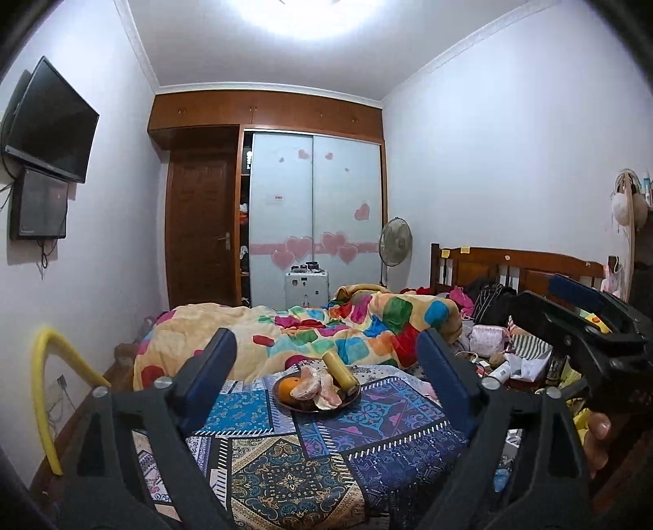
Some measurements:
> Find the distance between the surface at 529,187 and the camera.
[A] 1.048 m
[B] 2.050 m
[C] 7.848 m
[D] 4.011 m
[A] 1.048 m
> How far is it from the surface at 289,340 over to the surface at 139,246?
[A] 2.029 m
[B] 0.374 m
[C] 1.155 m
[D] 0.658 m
[A] 2.029 m
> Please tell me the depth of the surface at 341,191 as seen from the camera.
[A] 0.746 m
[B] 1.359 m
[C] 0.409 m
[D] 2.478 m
[D] 2.478 m
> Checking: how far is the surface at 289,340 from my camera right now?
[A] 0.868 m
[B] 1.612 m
[A] 0.868 m
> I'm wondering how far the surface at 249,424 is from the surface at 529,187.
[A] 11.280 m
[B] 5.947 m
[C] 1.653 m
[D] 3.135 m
[C] 1.653 m
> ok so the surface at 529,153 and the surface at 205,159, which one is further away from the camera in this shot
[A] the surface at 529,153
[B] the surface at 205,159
[B] the surface at 205,159
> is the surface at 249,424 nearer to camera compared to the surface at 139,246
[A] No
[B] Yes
[B] Yes
